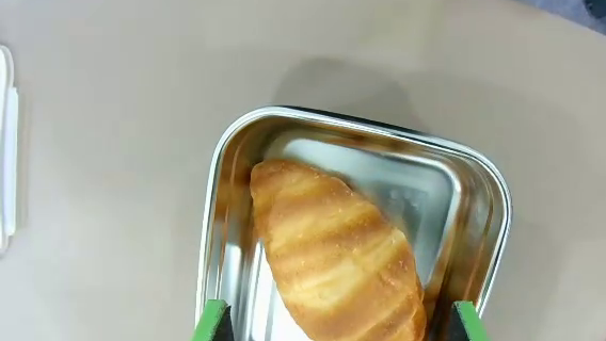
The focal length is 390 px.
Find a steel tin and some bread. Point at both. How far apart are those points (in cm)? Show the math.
Steel tin: pixel (485, 210), depth ≈ 16.8 cm
Bread: pixel (341, 274), depth ≈ 16.8 cm
Difference across the image ≈ 7.1 cm
Depth difference = 16.8 - 16.8 = 0.0 cm
Total distance = √(difference across the image² + depth difference²) = √(7.1² + 0.0²) = 7.1 cm
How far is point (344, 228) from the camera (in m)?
0.174
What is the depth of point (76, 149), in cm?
22.1
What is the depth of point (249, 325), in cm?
22.6
